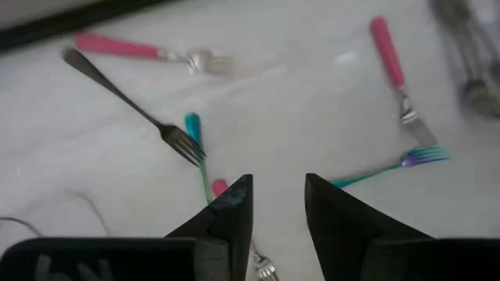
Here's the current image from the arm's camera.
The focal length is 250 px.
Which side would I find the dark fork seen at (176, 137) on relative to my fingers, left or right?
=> left
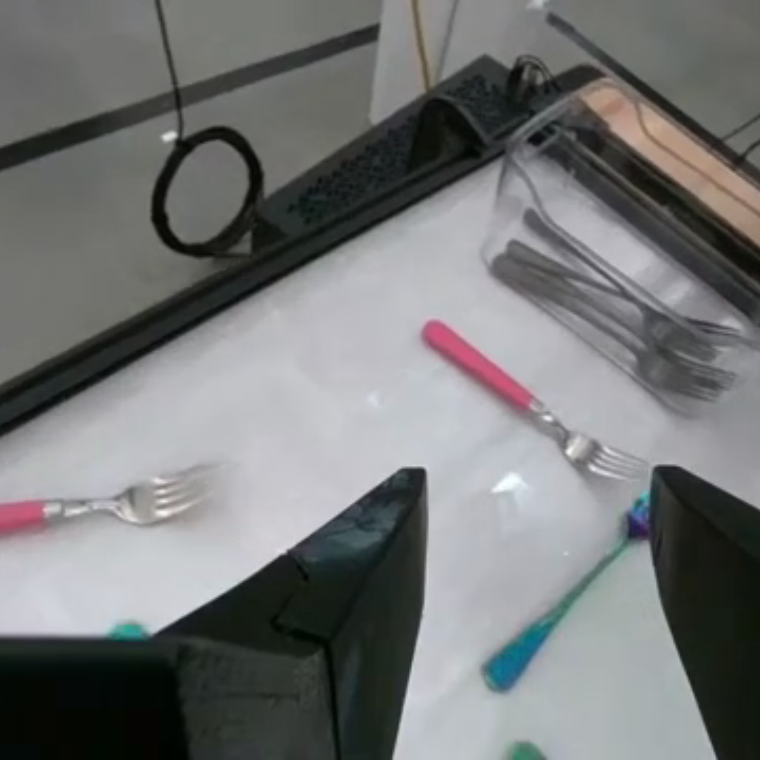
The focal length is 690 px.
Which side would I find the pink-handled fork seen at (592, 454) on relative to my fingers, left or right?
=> right
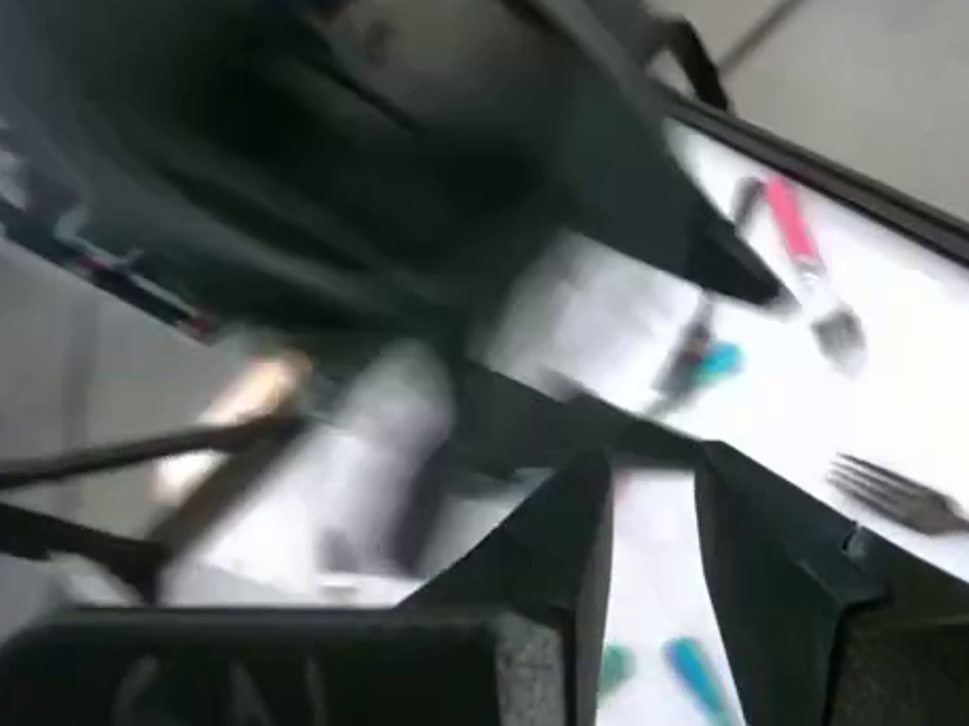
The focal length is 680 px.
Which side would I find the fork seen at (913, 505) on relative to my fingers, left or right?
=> right
